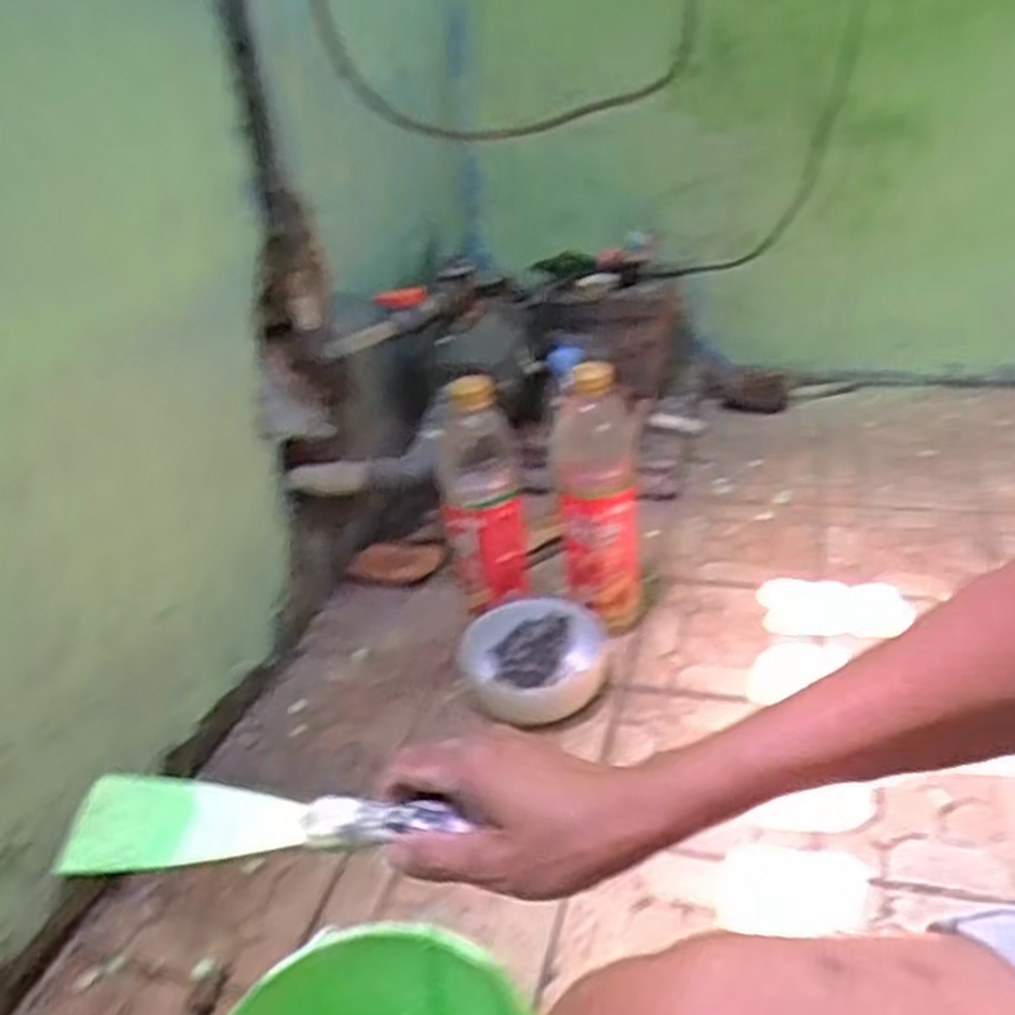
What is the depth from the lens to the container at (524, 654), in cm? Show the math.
Edges: (457, 662), (608, 662)
Real size parallel to the image plane ≈ 16.1 cm
Size in the image = 608 - 457 = 151 px
Focal length ≈ 930 px
Distance = focal length × real size / size in the image = 930 × 16.1 / 151 = 99.2 cm
